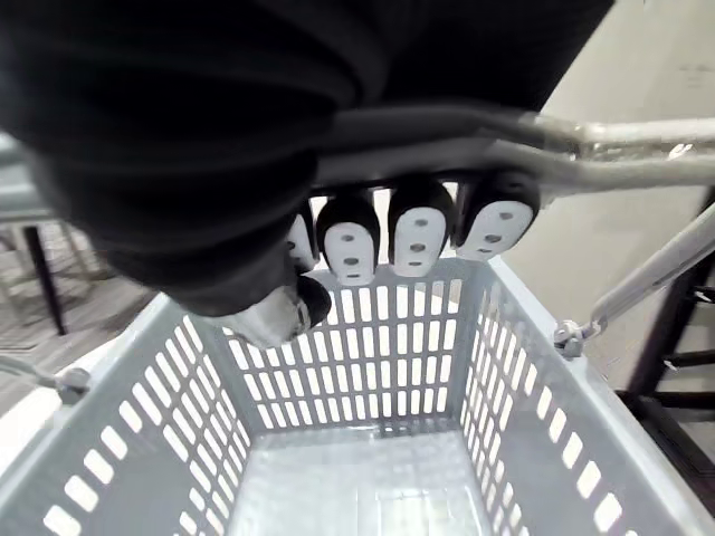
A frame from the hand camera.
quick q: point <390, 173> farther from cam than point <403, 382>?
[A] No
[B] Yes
A
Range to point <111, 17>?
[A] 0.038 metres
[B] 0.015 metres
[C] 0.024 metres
A
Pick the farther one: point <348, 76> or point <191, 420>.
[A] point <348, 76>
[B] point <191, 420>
B
